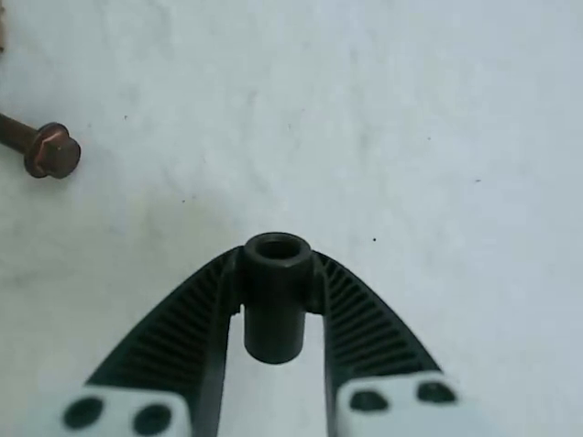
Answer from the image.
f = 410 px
### From this vantage point, how far off is the black sleeve near (273, 319), in metres?
0.122 meters.

### Tell me the distance from the viewpoint to point (197, 96). I need it in metres.
0.170 meters.

### Say the depth of point (478, 98). I need it in metres.
0.180 meters.

### Estimate the camera's range to point (174, 24). I need it in metres.
0.169 meters.

### Quick sanity check: point (280, 388) more than 0.07 meters out from the camera? Write 1 for yes and 0 for no.
1

### I'd like the distance from the camera to point (231, 126). I need it in metres.
0.171 meters.

### Tell me how far into the scene point (141, 206) sits, measured from the camera. I need it in metres.
0.167 meters.

